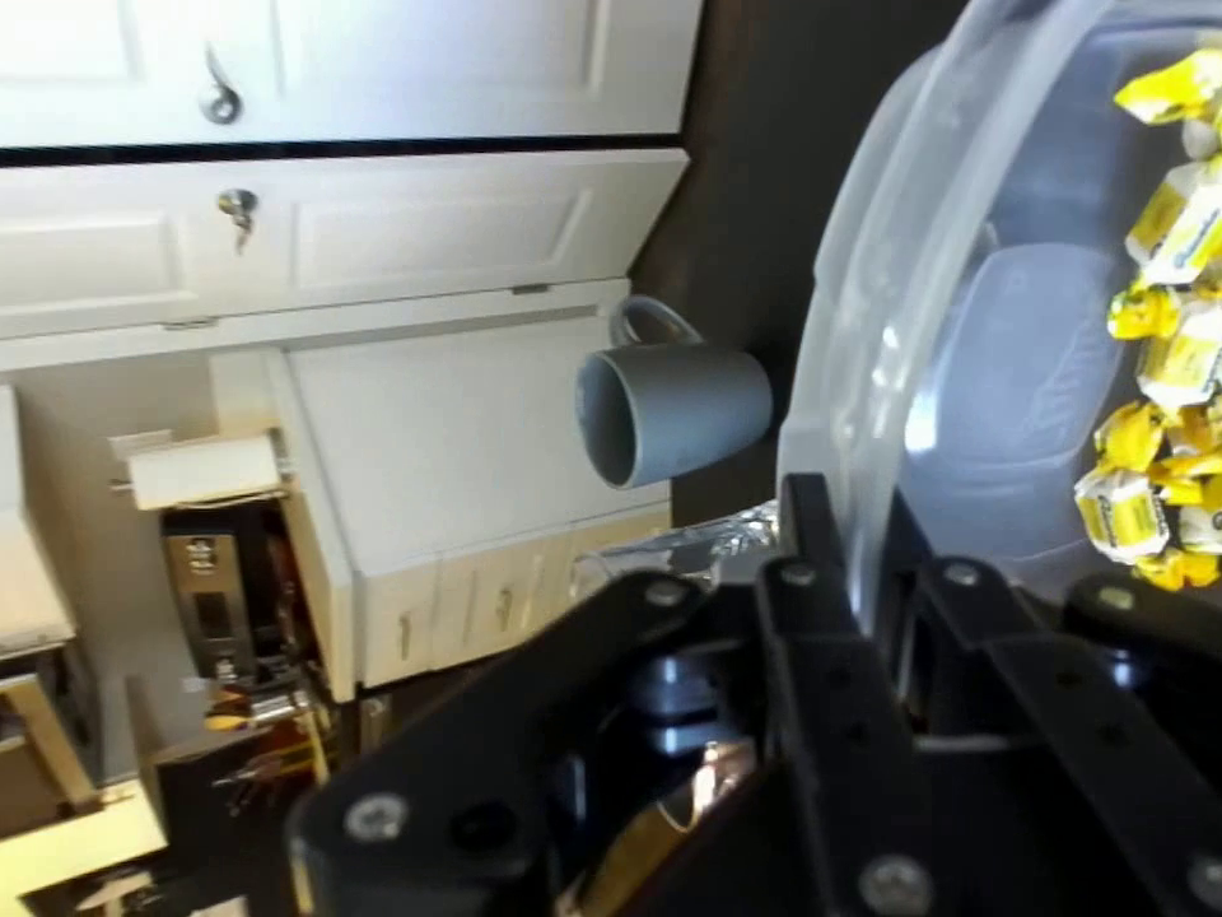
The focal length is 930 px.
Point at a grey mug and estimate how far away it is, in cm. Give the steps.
Position in the image: (675, 403)
Edges: (585, 363), (734, 452)
Apparent size = √((734 - 585)² + (452 - 363)²) = 174 px
True size ≈ 11.3 cm
Depth = focal length × true size / apparent size = 930 × 11.3 / 174 = 60.4 cm
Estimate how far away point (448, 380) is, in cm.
217.6
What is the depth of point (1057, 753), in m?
0.09
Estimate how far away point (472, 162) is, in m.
1.83
